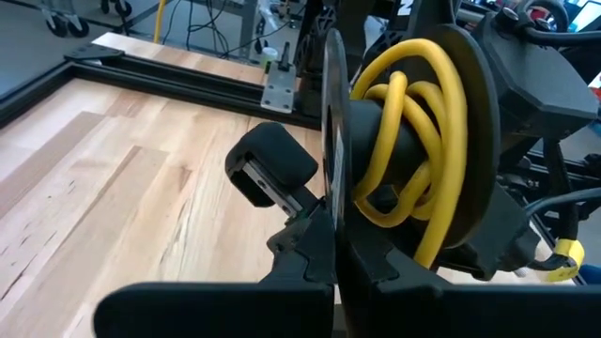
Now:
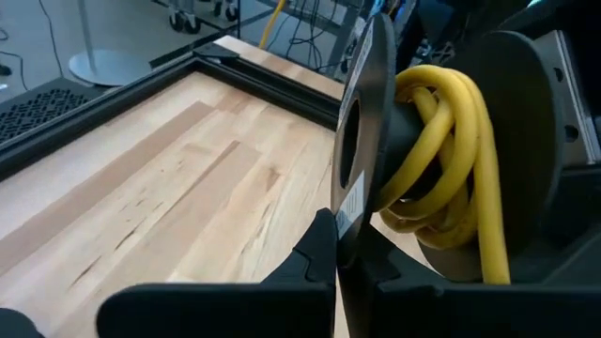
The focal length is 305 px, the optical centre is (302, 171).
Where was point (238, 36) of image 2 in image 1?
[137, 32]
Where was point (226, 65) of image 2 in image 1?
[110, 65]
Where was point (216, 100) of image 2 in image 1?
[105, 107]
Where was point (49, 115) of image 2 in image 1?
out of view
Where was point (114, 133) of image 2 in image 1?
out of view
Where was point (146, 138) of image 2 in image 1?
[20, 165]
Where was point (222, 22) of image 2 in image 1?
[113, 19]
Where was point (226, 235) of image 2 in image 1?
[140, 248]
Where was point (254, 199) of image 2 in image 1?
[166, 203]
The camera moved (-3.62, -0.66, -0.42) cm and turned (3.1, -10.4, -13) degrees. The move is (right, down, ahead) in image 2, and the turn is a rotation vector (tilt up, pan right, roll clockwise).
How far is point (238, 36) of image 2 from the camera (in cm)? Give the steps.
Same point in image 1: (137, 32)
Lens distortion: small
Corrected for the turn = (137, 32) rotated by (-3.1, 10.4, 13) degrees = (235, 35)
Disparity in x = 235 - 238 = -3 px, too small to triangulate
Estimated depth ~ 245.9 cm
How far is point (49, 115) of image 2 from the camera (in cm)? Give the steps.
Same point in image 1: out of view, so can't triangulate
Estimated depth ~ 57.4 cm
